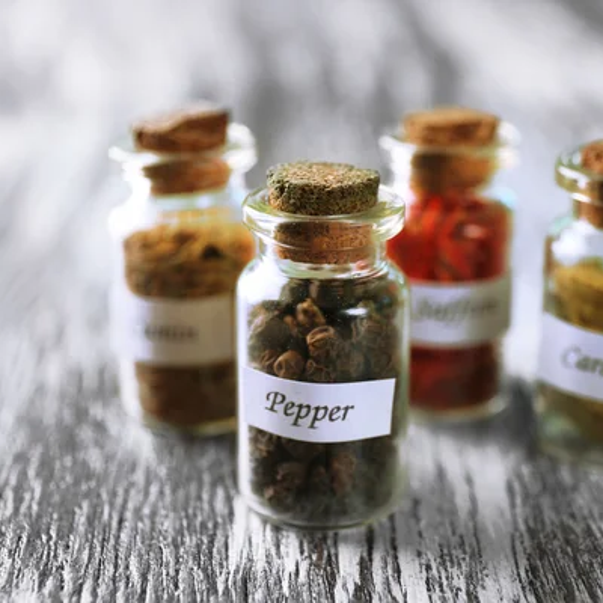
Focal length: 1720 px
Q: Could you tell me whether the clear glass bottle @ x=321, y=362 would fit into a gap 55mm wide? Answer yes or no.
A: yes
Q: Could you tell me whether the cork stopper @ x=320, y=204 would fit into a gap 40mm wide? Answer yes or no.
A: yes
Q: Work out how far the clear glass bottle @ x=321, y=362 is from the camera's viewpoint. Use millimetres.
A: That's 237mm.
